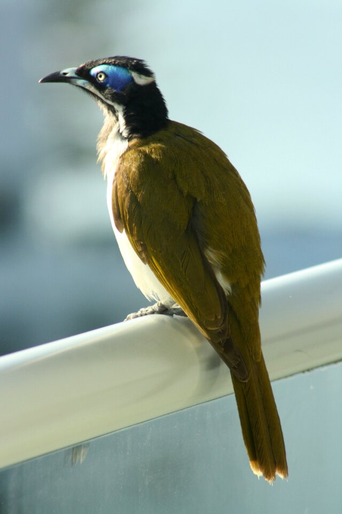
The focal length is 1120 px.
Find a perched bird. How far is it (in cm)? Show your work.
Location: (187, 233)
Edges: (110, 60), (286, 474)
Size in the image = sqrt((286 - 110)^2 + (474 - 60)^2) = 450 px
Actual size ≈ 25.5 cm
Distance from the camera = focal length * actual size / size in the image = 1120 * 25.5 / 450 = 63.5 cm
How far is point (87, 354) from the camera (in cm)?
46.3
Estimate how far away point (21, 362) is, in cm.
44.7
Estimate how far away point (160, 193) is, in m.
0.642
